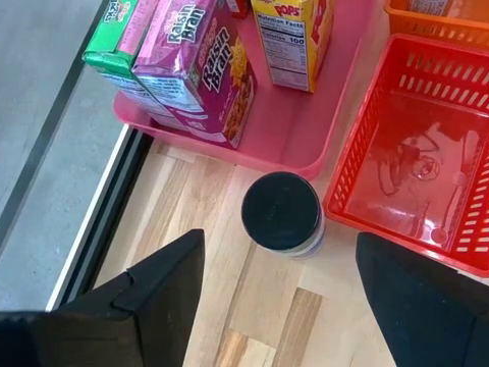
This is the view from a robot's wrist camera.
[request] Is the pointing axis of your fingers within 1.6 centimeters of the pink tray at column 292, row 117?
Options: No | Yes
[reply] No
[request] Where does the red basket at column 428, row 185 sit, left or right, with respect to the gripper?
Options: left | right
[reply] right
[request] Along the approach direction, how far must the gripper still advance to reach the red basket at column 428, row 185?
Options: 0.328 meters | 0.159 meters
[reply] 0.159 meters
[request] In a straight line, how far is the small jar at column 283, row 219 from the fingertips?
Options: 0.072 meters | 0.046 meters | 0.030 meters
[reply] 0.072 meters
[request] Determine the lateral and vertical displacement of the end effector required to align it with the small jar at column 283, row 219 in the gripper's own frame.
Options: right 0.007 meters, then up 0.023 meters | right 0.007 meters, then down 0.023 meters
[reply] right 0.007 meters, then down 0.023 meters
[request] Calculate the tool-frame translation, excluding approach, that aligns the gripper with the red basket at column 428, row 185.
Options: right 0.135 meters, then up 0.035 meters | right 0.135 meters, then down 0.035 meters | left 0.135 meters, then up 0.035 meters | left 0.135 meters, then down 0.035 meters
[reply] right 0.135 meters, then down 0.035 meters
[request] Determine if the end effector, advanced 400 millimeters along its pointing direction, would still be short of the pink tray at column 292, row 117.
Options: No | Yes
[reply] No
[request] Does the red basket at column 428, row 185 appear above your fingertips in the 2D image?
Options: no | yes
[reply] yes
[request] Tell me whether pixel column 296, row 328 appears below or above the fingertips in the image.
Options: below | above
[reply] below
